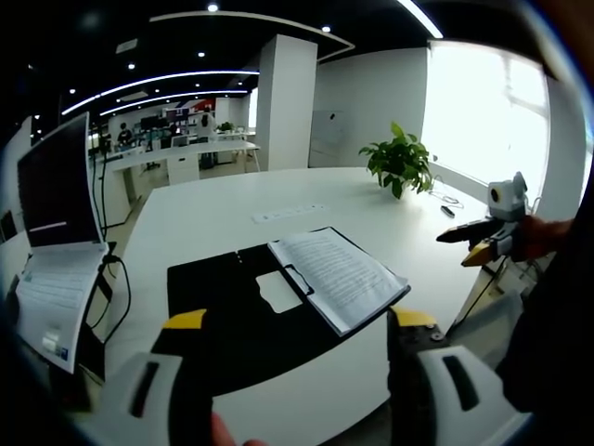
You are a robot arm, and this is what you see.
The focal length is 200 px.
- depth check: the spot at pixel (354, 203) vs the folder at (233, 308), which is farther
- It would be the spot at pixel (354, 203).
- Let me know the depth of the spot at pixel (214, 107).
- 5.915 meters or so.
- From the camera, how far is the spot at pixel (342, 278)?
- 0.405 meters from the camera.
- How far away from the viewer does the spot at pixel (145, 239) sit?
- Maybe 0.475 meters.
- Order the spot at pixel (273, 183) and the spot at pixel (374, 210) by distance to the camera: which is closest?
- Going with the spot at pixel (374, 210).
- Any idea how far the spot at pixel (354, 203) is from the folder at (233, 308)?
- Looks like 0.658 meters.
